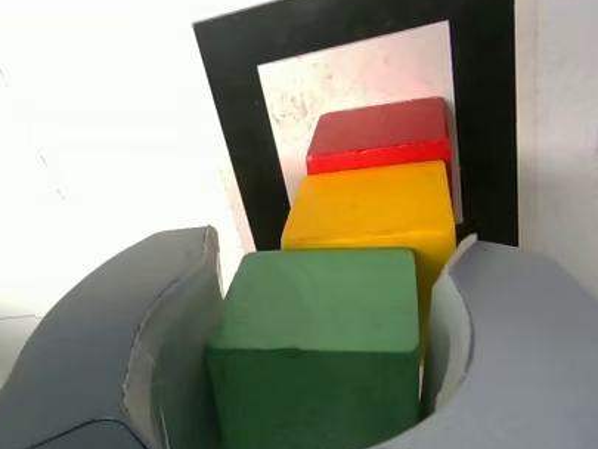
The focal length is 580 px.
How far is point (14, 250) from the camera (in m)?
0.269
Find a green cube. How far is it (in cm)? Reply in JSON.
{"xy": [315, 343], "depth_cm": 10.6}
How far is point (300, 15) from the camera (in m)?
0.184
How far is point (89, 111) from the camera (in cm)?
22.0
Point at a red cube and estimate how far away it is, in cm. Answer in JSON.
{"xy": [406, 132], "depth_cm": 16.7}
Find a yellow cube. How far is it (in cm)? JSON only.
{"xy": [396, 206], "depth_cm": 14.2}
